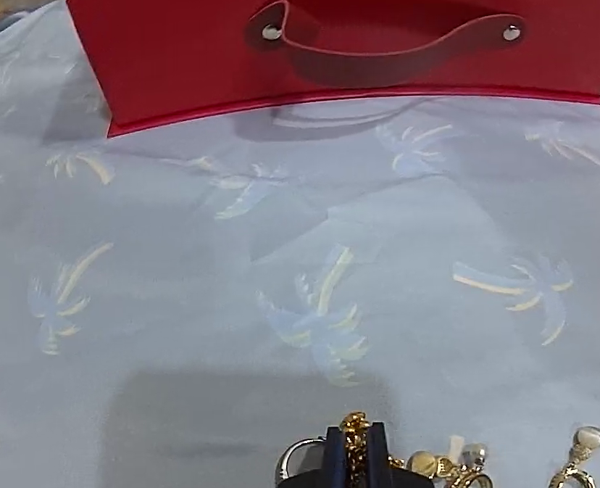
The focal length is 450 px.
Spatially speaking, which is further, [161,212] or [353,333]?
[161,212]

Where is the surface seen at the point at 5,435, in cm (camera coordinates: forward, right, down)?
(12.9, -11.3, 6.3)

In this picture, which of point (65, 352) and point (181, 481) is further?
point (65, 352)

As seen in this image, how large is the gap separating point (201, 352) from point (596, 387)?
0.14 meters

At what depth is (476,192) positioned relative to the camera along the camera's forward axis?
191 mm

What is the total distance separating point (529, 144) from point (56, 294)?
241 millimetres

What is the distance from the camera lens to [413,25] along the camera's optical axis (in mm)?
211

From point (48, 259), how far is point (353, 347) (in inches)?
5.55

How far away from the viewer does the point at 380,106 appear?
0.24m

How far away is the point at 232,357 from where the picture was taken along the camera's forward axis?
0.14 metres

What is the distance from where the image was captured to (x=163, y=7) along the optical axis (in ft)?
0.61

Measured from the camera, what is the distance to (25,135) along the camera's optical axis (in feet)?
0.84

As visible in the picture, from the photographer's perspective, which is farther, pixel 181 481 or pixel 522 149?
pixel 522 149

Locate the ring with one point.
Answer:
[292,457]

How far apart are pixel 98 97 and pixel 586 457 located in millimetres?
329

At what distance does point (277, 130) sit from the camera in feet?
0.74

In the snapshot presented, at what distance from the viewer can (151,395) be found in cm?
13.7

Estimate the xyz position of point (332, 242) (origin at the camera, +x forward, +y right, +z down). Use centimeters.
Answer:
(17.4, 1.3, -0.1)

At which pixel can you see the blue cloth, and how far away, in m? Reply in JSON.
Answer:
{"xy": [138, 288], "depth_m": 0.166}
